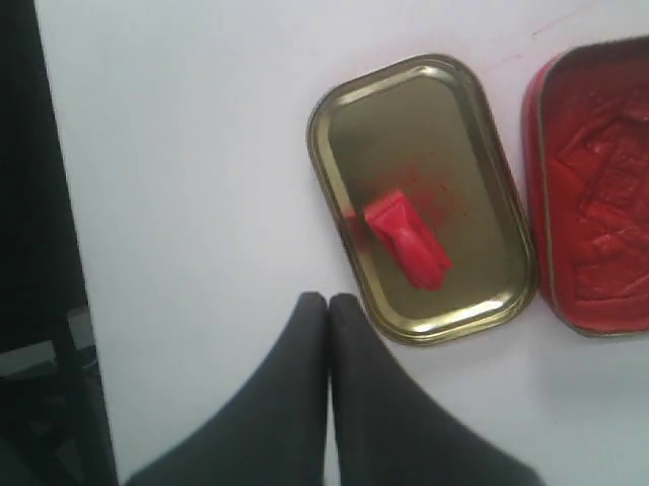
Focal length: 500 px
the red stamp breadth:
2.4cm.
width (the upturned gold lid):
9.0cm.
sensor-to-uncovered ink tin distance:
24.7cm.
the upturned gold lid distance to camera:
25.2cm.
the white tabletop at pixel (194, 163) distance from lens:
26.3cm.
